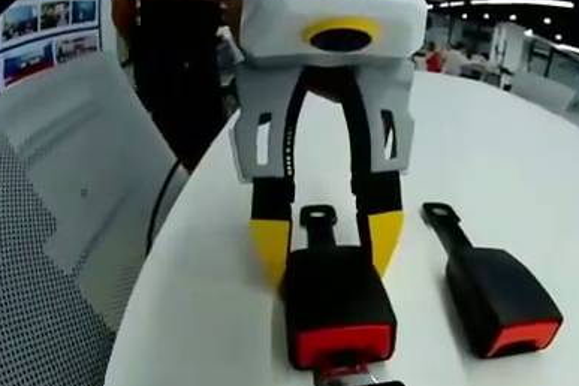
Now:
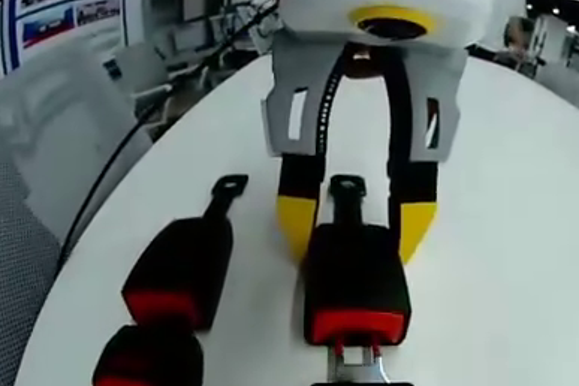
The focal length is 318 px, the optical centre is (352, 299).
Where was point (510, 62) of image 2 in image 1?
[475, 73]
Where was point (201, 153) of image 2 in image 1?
hidden
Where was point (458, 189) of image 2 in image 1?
[515, 209]
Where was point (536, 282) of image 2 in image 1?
out of view
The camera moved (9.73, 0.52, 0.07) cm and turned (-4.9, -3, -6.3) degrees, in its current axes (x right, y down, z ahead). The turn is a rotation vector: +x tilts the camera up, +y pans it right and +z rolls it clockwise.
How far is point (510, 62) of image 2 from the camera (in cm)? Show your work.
In image 1: (475, 73)
Lens distortion: too large to triangulate
Depth by eye ~ 334.9 cm
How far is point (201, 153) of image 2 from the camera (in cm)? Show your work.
In image 1: hidden, so can't triangulate
Depth by eye ~ 28.6 cm
